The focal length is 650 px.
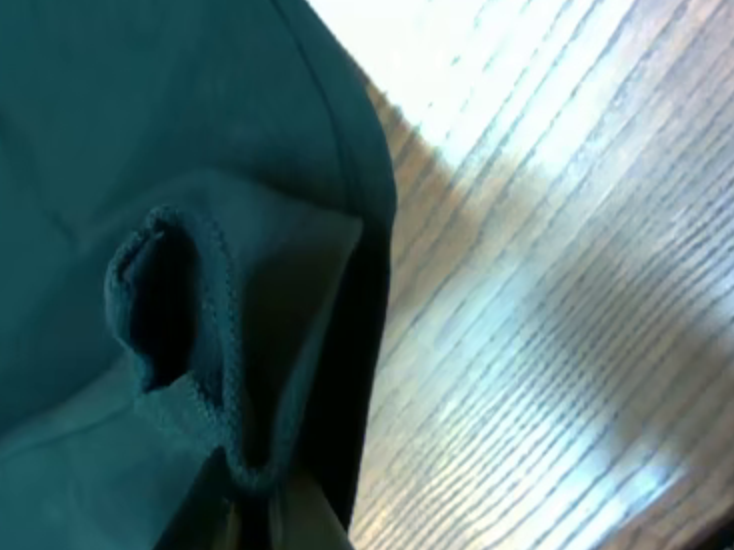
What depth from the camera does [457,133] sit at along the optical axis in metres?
0.252

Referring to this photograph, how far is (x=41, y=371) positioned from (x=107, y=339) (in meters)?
0.051

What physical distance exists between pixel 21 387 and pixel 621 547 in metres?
0.286

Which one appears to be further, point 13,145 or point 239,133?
point 13,145

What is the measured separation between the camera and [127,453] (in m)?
0.301

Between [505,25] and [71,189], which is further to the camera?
[71,189]

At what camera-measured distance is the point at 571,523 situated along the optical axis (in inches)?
10.98

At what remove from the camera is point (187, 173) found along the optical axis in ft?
0.915

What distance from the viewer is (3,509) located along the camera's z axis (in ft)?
1.105

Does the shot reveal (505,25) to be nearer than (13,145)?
Yes

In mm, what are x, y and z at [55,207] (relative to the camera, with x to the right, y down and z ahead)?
(-153, -33, 297)

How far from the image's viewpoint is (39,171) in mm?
295

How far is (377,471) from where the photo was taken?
294 mm

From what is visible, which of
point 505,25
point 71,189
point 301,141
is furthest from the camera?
point 71,189

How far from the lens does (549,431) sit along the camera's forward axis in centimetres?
27.2

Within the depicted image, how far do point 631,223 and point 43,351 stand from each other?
27.5 cm

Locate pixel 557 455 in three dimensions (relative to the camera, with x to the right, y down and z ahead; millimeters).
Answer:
(72, 70, 274)

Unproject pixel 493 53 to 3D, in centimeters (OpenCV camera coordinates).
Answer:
(4.4, -8.1, 24.3)

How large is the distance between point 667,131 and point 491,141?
0.057 metres

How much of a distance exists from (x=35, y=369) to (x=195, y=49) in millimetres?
187

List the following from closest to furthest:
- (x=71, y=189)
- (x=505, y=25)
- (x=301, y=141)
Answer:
(x=505, y=25)
(x=301, y=141)
(x=71, y=189)

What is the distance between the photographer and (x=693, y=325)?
0.825ft

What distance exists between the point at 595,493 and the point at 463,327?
0.081 m
